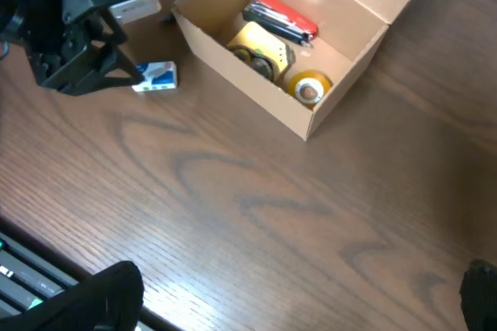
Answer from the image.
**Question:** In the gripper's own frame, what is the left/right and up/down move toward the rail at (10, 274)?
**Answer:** It's 31cm to the left and 18cm down in the gripper's frame.

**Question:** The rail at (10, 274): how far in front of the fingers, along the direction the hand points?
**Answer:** 20cm or so.

